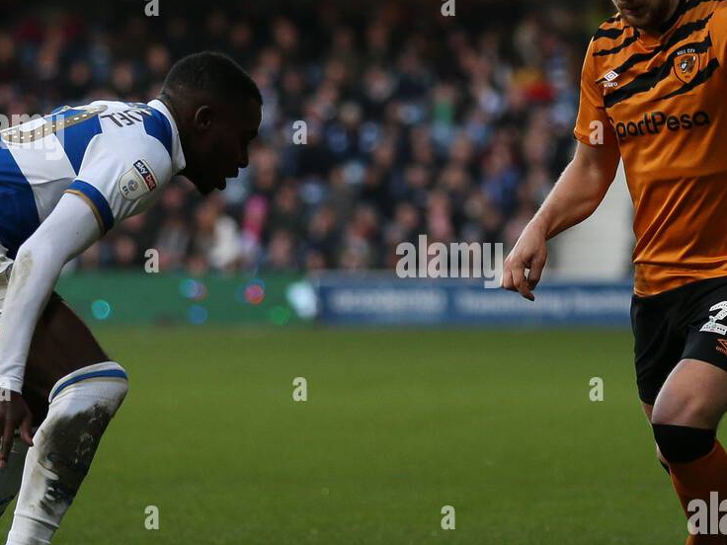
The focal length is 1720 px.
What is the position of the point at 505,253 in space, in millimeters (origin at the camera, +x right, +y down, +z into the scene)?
(2181, -297, 26436)

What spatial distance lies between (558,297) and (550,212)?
17828 millimetres

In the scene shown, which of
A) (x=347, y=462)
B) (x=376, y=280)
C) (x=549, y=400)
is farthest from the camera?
(x=376, y=280)

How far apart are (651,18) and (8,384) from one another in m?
2.40

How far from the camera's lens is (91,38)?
30808 mm

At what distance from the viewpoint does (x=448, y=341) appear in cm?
2132

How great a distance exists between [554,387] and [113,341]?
25.5 feet

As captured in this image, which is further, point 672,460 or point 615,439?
point 615,439

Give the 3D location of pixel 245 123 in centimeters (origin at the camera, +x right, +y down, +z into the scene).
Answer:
(-38, -48, 563)

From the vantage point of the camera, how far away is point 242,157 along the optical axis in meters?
5.69

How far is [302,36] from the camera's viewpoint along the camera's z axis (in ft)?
99.9

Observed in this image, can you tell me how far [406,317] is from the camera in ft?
79.8

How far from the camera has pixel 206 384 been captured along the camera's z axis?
52.1 feet

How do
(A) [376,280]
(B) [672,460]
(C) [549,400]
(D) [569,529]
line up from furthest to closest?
1. (A) [376,280]
2. (C) [549,400]
3. (D) [569,529]
4. (B) [672,460]

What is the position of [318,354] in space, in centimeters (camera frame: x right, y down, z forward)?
(-50, 92, 1930)

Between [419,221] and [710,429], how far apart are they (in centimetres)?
2041

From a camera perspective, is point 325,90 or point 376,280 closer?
point 376,280

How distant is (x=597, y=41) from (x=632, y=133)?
0.38 metres

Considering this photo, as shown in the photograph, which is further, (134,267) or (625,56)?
(134,267)

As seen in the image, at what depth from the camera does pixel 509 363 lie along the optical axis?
18.0m

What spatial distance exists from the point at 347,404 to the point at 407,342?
23.2 ft

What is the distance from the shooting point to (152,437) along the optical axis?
12169mm

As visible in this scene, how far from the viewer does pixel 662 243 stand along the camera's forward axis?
5866 millimetres
